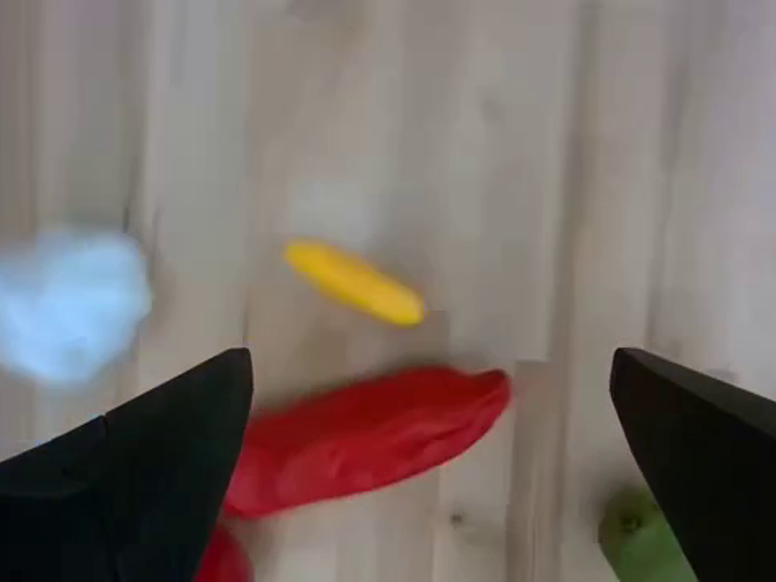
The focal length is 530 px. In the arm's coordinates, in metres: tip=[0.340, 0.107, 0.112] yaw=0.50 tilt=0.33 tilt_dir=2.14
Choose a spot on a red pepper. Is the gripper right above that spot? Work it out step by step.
Red pepper: pixel (371, 434)
Spot straight below the gripper: (425, 322)
Gap right in the picture ≈ -0.022 m
Gap up in the picture ≈ -0.039 m
Picture right, in the arm's axes = (cos(yaw), sin(yaw)) = (cos(0.50), sin(0.50)) = (0.878, 0.479)
Picture up, in the arm's axes = (-sin(yaw), cos(yaw)) = (-0.479, 0.878)
Move = gap right × picture right + gap up × picture up = -0.022 × (0.878, 0.479) + (-0.039) × (-0.479, 0.878) = (-0.001, -0.045) m
Target = tip + move = (0.340, 0.107) + (-0.001, -0.045) = (0.339, 0.062) m
Length of the move = √((-0.001)² + (-0.045)²) = 0.045 m
Lined up (within 0.02 m)? 0.045 ≥ 0.02, so no
